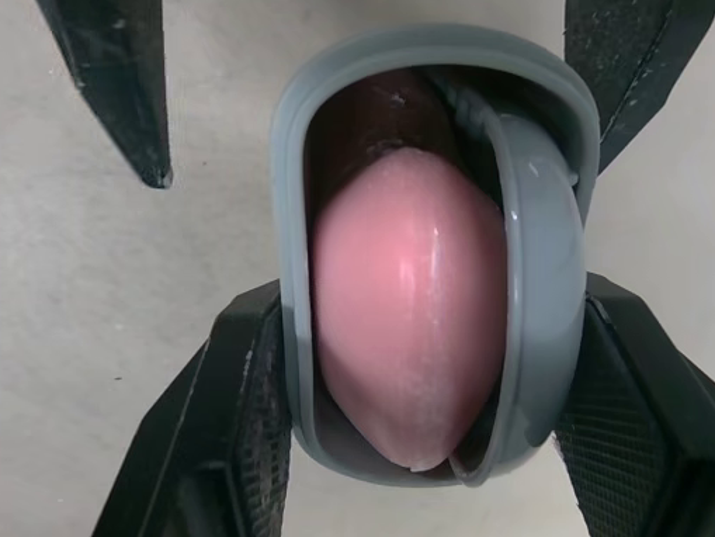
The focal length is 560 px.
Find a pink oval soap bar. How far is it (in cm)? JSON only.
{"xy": [409, 253], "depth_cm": 6.2}
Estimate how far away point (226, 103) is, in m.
0.137
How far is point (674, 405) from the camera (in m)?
0.060
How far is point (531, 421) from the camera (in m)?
0.069
